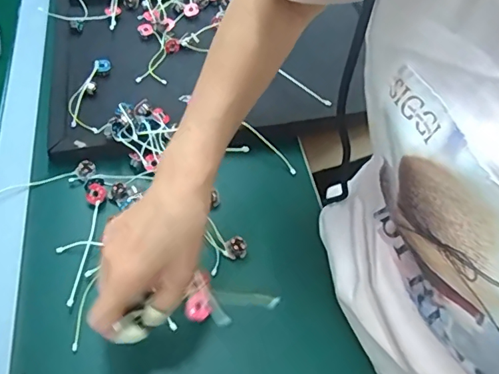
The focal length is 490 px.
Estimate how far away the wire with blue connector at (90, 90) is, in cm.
56.5
